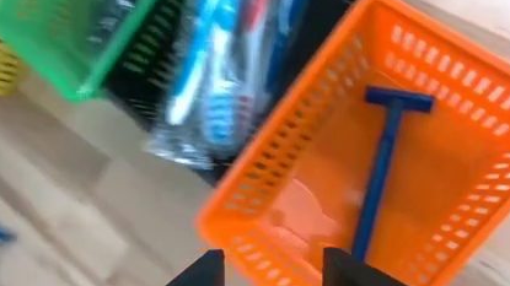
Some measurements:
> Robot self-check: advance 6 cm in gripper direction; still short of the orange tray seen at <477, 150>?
Yes.
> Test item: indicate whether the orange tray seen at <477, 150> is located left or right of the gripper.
Confirmed: right.
